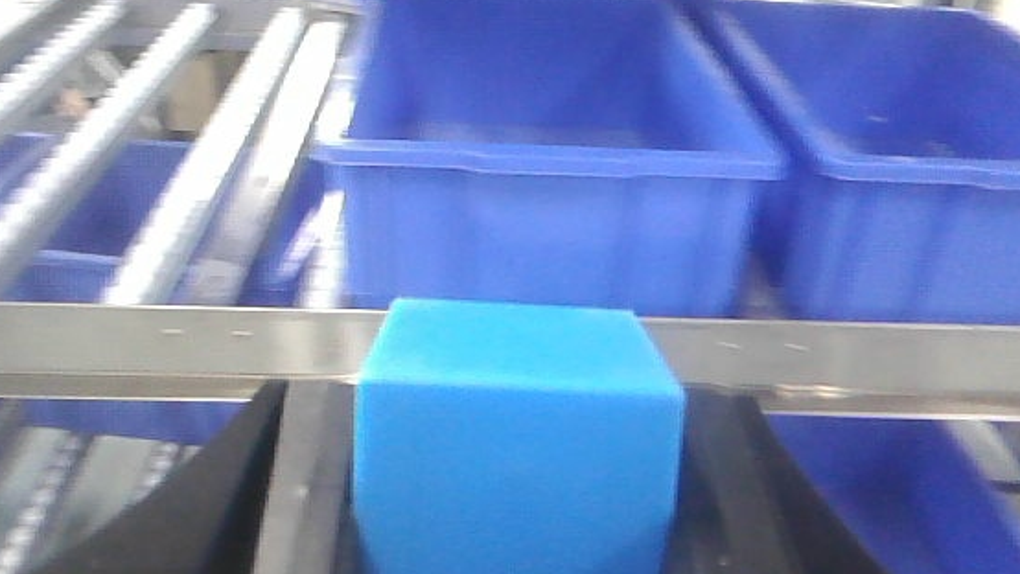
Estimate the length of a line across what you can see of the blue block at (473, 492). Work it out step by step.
Actual size ~ 3.6 cm
Opposite edges: (354, 486), (672, 502)
Apparent size = sqrt((672 - 354)**2 + (502 - 486)**2) = 318 px
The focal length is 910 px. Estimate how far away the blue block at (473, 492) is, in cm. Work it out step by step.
Depth = focal length * actual size / apparent size = 910 * 3.6 / 318 = 10.3 cm
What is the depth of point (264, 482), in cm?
9.7
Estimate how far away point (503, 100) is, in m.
1.237
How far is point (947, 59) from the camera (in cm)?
112.0
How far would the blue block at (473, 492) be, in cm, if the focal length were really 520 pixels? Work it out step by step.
Depth = focal length * actual size / apparent size = 520 * 3.6 / 318 = 5.9 cm
